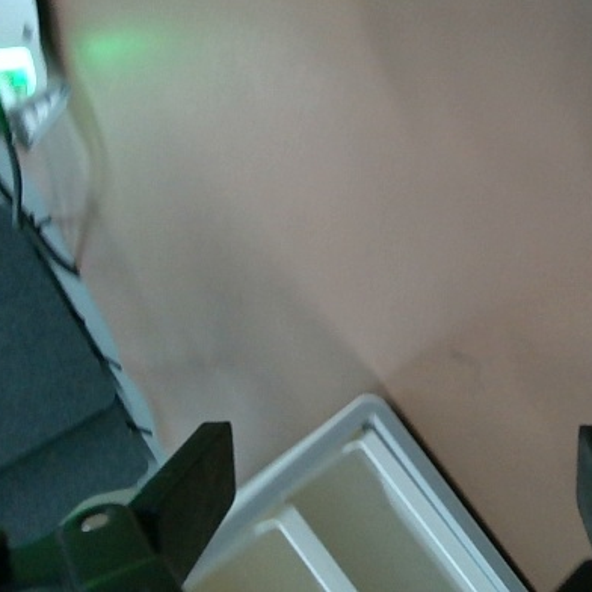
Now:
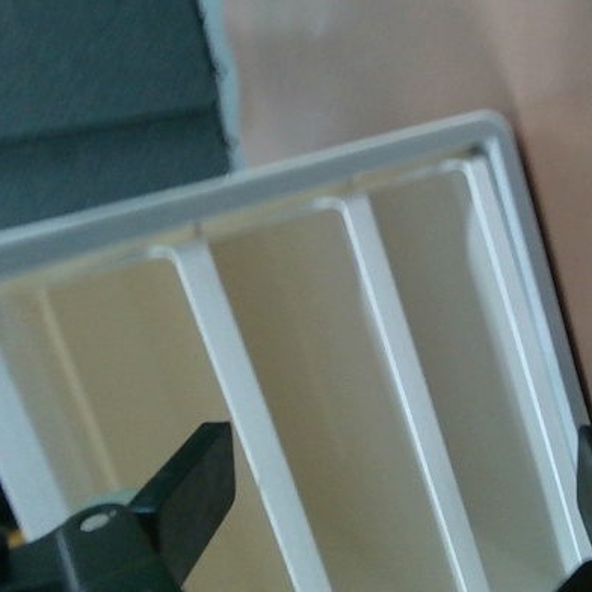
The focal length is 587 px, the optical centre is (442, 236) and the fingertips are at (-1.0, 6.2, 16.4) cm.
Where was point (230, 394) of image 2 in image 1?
out of view
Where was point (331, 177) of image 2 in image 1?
[262, 507]
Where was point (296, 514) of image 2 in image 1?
out of view
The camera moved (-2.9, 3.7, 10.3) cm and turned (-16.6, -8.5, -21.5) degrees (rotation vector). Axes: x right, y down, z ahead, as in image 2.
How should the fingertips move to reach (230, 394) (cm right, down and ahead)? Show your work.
Match in image 1: out of view, so can't triangulate
Depth by eye ≈ 20.4 cm
Right of the camera = (x - centre x) · depth / focal length = (230 - 442) · 20.4 / 587 = -7.4 cm
Down from the camera = (y - centre y) · depth / focal length = (394 - 236) · 20.4 / 587 = 5.5 cm
Offset = (right, down, depth) - fingertips = (-7.4, 5.5, 20.4) - (-1.0, 6.2, 16.4) = (-6.4, -0.7, 4.0) cm
Would closing now pinch that exact spot? no
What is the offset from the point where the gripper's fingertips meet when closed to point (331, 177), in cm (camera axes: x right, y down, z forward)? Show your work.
Match in image 1: (262, 507)
Lens distortion: small
Without the rotation = (262, 507) rotated by (16.6, 8.5, 21.5) degrees = (314, 259)
Disparity in y = 259 - 177 = 82 px
Pixels from centre = 259 - 236 = 23 px
Depth = (focal length · move down - pixels from centre · move ahead) / disparity = (587 · 3.7 - 23 · 10.3) / 82 = (2171.9 - 236.9) / 82 = 1935 / 82 = 23.6 cm
Right of the camera = (x - centre x) · depth / focal length = (331 - 442) · 23.6 / 587 = -4.5 cm
Down from the camera = (y - centre y) · depth / focal length = (177 - 236) · 23.6 / 587 = -2.4 cm
Offset = (right, down, depth) - fingertips = (-4.5, -2.4, 23.6) - (-1.0, 6.2, 16.4) = (-3.5, -8.6, 7.2) cm
Would closing now pinch that exact spot? no
